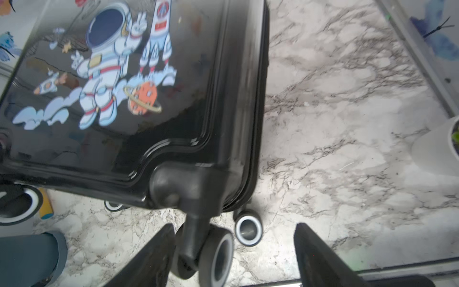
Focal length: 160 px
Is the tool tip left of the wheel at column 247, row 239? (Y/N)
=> Y
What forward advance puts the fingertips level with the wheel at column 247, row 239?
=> Around 13.9 cm forward.
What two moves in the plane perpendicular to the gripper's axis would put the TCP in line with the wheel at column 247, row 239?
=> Shift 3.2 cm right and 20.9 cm down.
